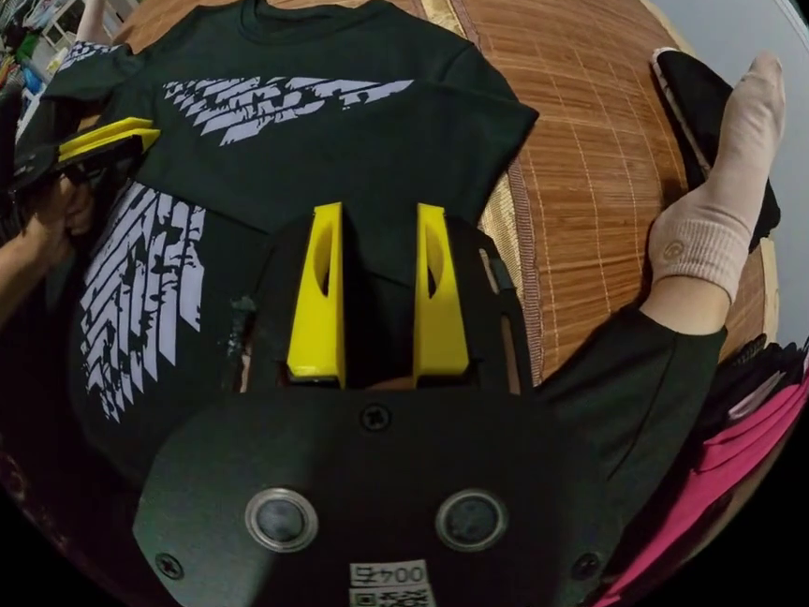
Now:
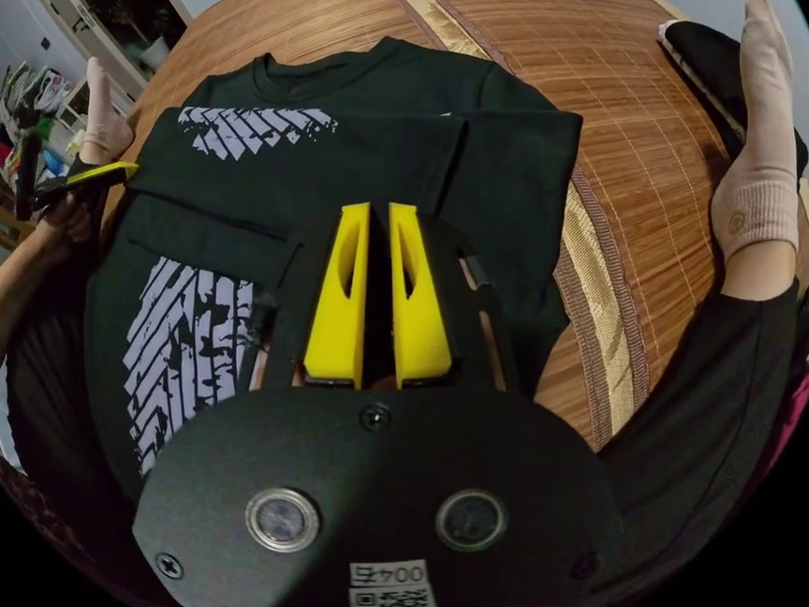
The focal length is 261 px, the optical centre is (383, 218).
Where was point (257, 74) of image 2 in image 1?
[245, 12]
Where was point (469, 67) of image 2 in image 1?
[445, 42]
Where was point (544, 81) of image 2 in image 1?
[510, 68]
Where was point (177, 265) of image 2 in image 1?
[141, 188]
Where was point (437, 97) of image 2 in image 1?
[402, 64]
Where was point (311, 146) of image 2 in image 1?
moved
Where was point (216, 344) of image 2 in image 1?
[167, 262]
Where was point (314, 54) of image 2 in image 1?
[302, 0]
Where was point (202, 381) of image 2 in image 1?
[150, 296]
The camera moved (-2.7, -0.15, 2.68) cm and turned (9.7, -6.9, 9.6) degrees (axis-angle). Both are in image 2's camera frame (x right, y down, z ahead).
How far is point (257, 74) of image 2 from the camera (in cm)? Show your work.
Match in image 1: (245, 12)
Lens distortion: too large to triangulate
Depth by eye ≈ 35.2 cm
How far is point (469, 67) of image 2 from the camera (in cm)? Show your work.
Match in image 1: (445, 42)
Lens distortion: too large to triangulate
Depth by eye ≈ 24.6 cm
